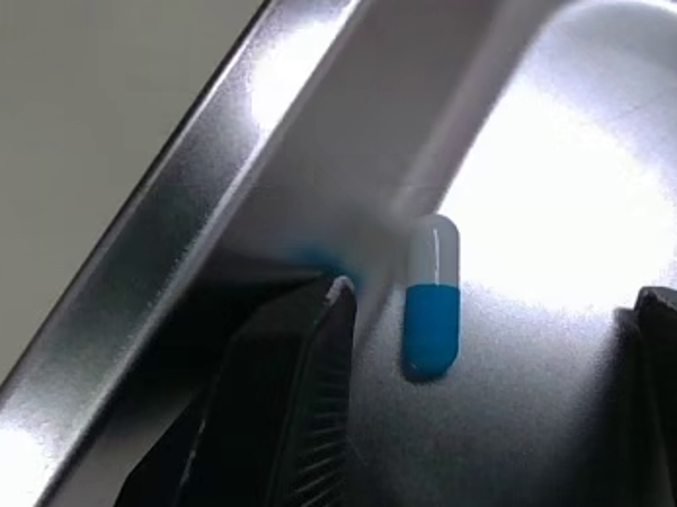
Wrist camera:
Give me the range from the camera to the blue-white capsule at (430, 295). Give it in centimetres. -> about 10.2 centimetres
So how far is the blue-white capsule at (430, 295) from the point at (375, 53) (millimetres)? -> about 32 millimetres
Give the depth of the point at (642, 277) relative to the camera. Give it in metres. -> about 0.105 metres
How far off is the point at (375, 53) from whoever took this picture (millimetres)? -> about 93 millimetres
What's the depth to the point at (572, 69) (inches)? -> about 4.5 inches
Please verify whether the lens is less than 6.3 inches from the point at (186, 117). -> yes
